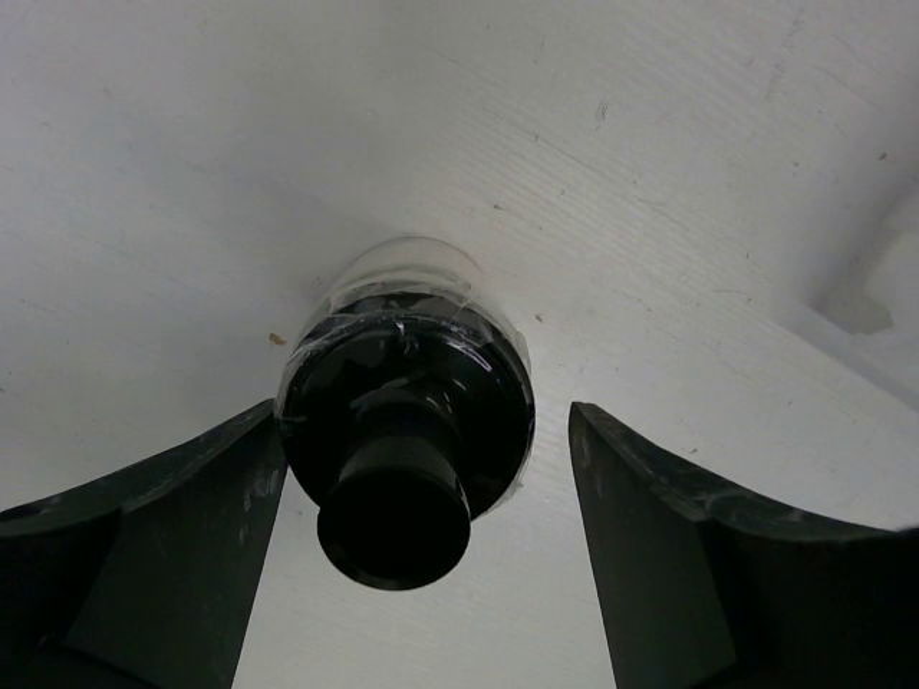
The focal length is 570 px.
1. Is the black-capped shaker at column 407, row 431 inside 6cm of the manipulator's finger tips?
Yep.
